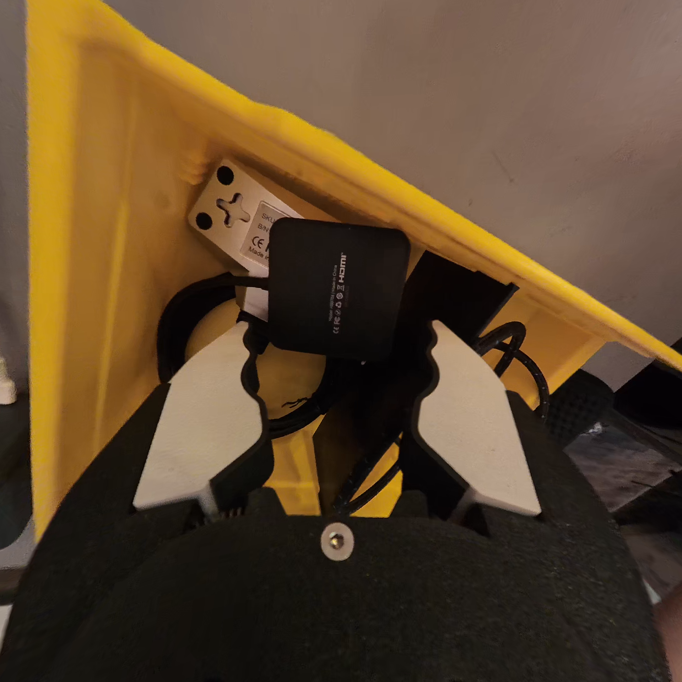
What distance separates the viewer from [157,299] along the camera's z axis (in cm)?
13.8

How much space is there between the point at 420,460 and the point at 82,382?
10.1cm

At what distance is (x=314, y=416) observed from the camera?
0.210 m

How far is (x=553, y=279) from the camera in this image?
0.092m

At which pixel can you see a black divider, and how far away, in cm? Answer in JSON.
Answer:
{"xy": [457, 295], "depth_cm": 14.7}

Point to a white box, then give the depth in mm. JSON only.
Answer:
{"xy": [236, 217], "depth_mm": 134}

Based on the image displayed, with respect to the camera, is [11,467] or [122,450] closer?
[122,450]

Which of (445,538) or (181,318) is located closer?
(445,538)

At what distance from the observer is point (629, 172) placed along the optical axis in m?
0.192

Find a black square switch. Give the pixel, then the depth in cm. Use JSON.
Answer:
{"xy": [337, 290], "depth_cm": 12.6}

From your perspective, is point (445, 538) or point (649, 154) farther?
point (649, 154)

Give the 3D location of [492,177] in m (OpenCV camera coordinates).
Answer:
(0.091, -0.099, 0.173)

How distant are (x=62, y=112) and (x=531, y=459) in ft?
0.375

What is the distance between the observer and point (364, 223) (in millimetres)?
154

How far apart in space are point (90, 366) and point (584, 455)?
314.9 centimetres

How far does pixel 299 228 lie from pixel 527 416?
10.4cm

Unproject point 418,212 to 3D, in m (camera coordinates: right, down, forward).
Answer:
(0.019, -0.032, 0.071)

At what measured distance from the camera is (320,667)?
0.037m

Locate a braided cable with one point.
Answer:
[517,354]

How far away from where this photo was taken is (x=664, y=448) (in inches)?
19.71

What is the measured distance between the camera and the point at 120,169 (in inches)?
2.66

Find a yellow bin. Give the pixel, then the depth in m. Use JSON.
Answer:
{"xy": [92, 258], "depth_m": 0.069}
